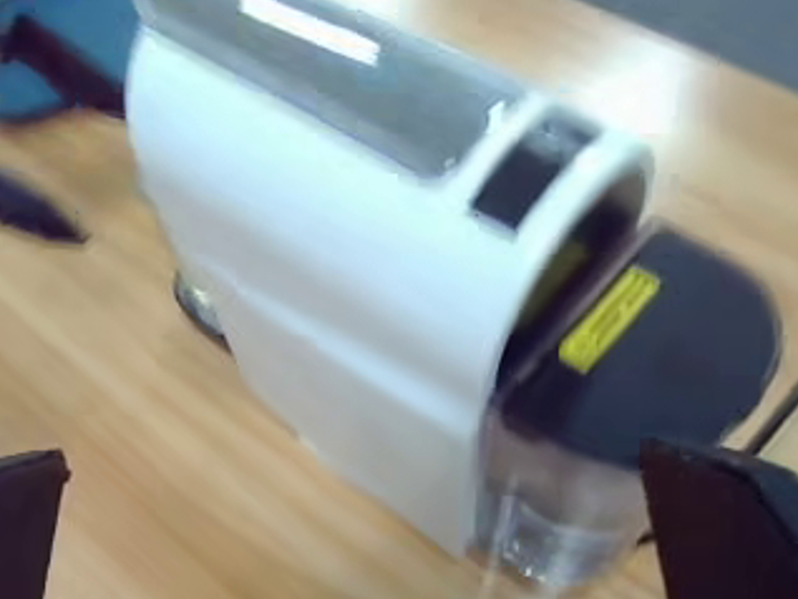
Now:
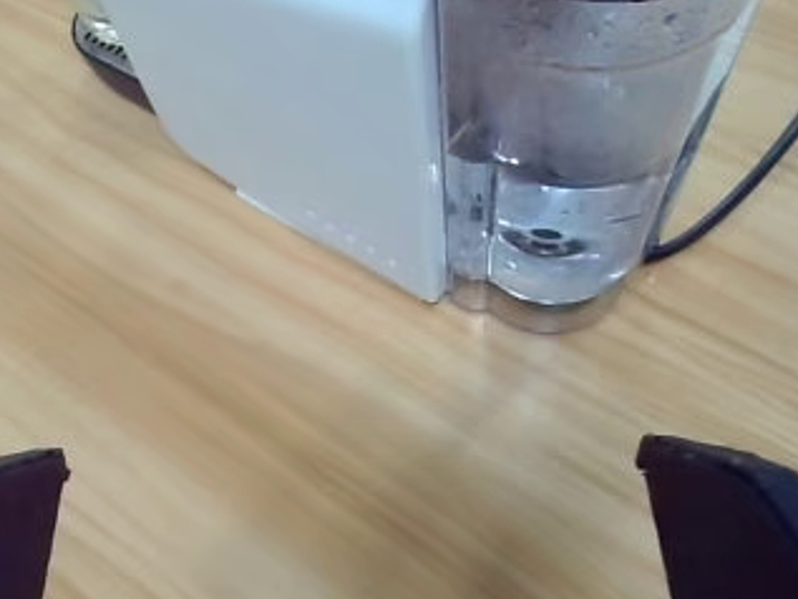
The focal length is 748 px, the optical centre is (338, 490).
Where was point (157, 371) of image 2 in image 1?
[220, 589]
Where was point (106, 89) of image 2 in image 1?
[197, 332]
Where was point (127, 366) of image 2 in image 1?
[195, 581]
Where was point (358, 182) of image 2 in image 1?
[407, 479]
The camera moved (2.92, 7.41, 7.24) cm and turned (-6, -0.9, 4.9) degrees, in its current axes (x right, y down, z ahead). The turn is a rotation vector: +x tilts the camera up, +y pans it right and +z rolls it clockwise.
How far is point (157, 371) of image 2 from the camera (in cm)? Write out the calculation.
Match in image 1: (220, 589)
Lens distortion: small
Corrected for the turn = (220, 589) rotated by (6, 0.9, -4.9) degrees = (238, 519)
Shift in y = 519 − 371 = 148 px
Pixels from centre = 519 − 490 = 29 px
Depth = (focal length × move down − pixels from centre × move ahead) ÷ shift = (748 × 7.41 − 29 × 7.24) ÷ 148 = (5542.68 − 209.96) ÷ 148 = 5332.72 ÷ 148 = 36.0 cm
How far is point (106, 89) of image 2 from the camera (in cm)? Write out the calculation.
Match in image 1: (197, 332)
Lens distortion: small
Corrected for the turn = (197, 332) rotated by (6, 0.9, -4.9) degrees = (189, 261)
Shift in y = 261 − 89 = 172 px
Pixels from centre = 261 − 490 = -229 px
Depth = (focal length × move down − pixels from centre × move ahead) ÷ shift = (748 × 7.41 − (-229) × 7.24) ÷ 172 = (5542.68 − (-1657.96)) ÷ 172 = 7200.64 ÷ 172 = 41.9 cm
